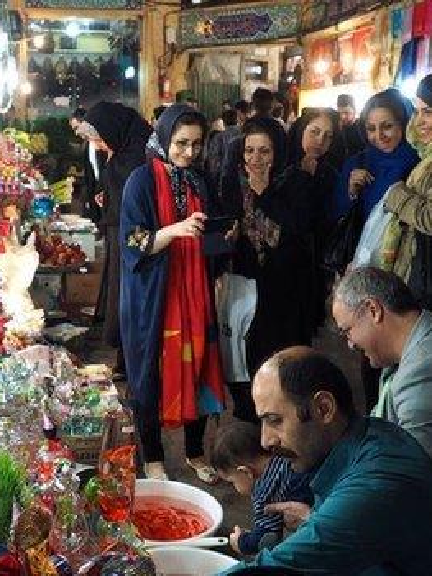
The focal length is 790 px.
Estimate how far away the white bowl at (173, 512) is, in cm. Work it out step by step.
Edges: (133, 512), (223, 512)
True span ≈ 29.6 cm
Apparent span = 223 − 133 = 90 px
Distance = focal length × true span / apparent span = 790 × 29.6 / 90 = 259.8 cm
